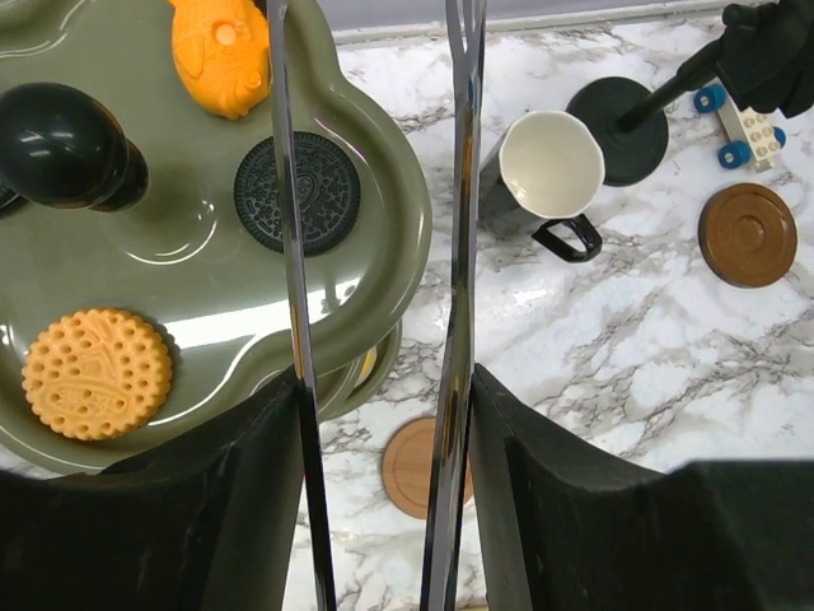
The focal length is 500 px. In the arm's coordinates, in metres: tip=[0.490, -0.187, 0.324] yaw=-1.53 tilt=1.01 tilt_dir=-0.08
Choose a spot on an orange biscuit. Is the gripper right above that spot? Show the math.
Orange biscuit: pixel (97, 372)
Where the gripper would land: (350, 374)
Offset right in the picture ~ -0.097 m
Offset up in the picture ~ 0.000 m
Picture right, in the arm's axes = (cos(yaw), sin(yaw)) = (cos(-1.53), sin(-1.53)) = (0.041, -0.999)
Picture up, in the arm's axes = (-sin(yaw), cos(yaw)) = (0.999, 0.041)
Move = offset right * picture right + offset up * picture up = -0.097 * (0.041, -0.999) + 0.000 * (0.999, 0.041) = (-0.004, 0.097) m
New position = tip + move = (0.490, -0.187) + (-0.004, 0.097) = (0.486, -0.090) m
Distance to move = sqrt((-0.004)**2 + 0.097**2) = 0.097 m
Lined up (within 0.02 m)? 0.097 >= 0.02, so no
